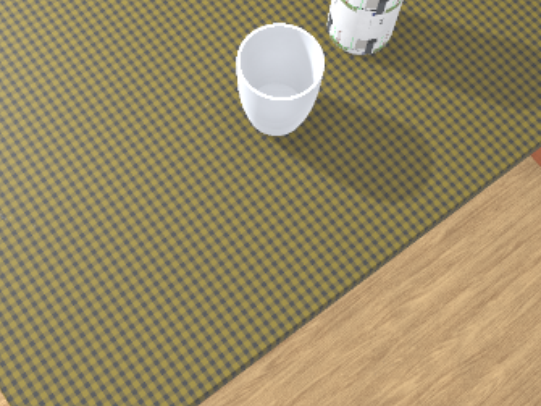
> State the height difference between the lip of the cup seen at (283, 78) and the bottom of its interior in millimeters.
87 millimetres.
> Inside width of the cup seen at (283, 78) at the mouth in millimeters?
71 millimetres.
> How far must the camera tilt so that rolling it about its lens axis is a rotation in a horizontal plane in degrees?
20°.
